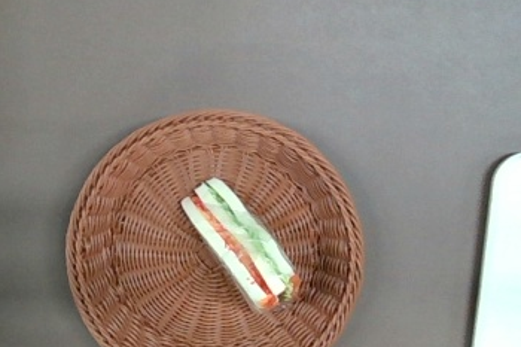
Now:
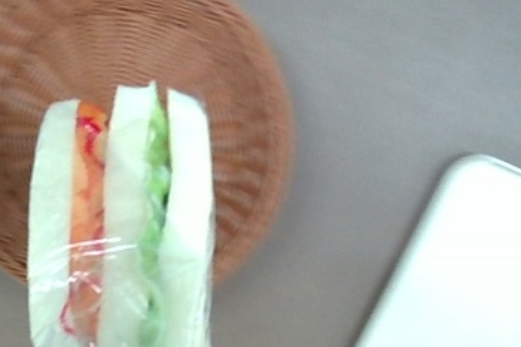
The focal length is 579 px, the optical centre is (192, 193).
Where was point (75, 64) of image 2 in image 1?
[159, 207]
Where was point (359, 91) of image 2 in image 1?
[393, 140]
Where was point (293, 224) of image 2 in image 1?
[380, 264]
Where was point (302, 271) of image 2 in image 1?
[403, 299]
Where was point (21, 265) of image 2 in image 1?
out of view
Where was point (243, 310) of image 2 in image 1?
out of view
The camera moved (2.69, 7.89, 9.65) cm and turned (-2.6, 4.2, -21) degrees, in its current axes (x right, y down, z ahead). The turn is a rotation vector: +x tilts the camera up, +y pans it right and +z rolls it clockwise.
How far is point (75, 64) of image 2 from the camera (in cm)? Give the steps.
Match in image 1: (159, 207)
Lens distortion: small
Without the rotation = (159, 207) rotated by (2.6, -4.2, 21) degrees = (119, 161)
Disparity in y = 161 - 64 = 97 px
Pixels from centre = 161 - 193 = -32 px
Depth = (focal length · move down - pixels from centre · move ahead) / disparity = (579 · 7.89 - (-32) · 9.65) / 97 = (4568.31 - (-308.8)) / 97 = 4877.11 / 97 = 50.3 cm
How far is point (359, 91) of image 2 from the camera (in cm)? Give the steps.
Match in image 1: (393, 140)
Lens distortion: small
Without the rotation = (393, 140) rotated by (2.6, -4.2, 21) degrees = (358, 182)
Disparity in y = 182 - 91 = 91 px
Pixels from centre = 182 - 193 = -11 px
Depth = (focal length · move down - pixels from centre · move ahead) / disparity = (579 · 7.89 - (-11) · 9.65) / 91 = (4568.31 - (-106.15)) / 91 = 4674.46 / 91 = 51.4 cm
